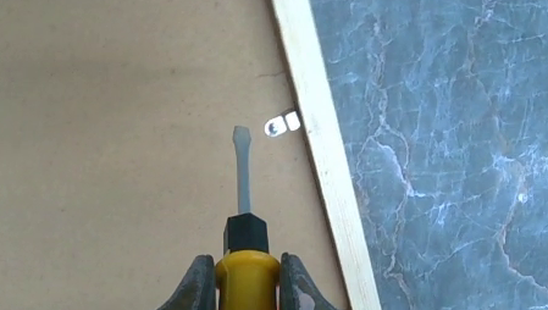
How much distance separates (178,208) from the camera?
0.25 m

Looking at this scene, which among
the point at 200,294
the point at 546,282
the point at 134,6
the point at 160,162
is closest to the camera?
the point at 200,294

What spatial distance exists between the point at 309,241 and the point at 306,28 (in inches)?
4.03

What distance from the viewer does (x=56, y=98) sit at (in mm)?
222

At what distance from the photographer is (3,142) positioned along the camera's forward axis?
22.3 centimetres

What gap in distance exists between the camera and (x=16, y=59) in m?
0.21

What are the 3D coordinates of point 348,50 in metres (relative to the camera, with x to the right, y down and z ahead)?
(0.034, -0.048, 0.250)

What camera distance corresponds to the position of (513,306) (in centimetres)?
31.1

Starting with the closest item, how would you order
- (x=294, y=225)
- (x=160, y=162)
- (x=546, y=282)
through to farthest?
(x=160, y=162) → (x=294, y=225) → (x=546, y=282)

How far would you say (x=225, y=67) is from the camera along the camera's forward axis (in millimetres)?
233

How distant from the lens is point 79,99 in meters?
0.22

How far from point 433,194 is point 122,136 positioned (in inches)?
6.33

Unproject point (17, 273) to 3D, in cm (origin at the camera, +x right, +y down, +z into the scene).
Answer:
(-12.2, 5.6, 24.2)

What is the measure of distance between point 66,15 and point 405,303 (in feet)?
0.75

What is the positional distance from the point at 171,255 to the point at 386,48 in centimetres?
14.2

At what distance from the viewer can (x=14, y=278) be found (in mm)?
242

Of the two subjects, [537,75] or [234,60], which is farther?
[537,75]

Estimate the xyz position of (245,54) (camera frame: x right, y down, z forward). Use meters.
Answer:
(-0.012, -0.043, 0.233)

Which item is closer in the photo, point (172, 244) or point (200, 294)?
point (200, 294)

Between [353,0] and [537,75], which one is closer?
[353,0]

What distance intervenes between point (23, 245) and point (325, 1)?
0.581 feet

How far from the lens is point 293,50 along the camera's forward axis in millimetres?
239

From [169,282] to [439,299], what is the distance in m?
0.15
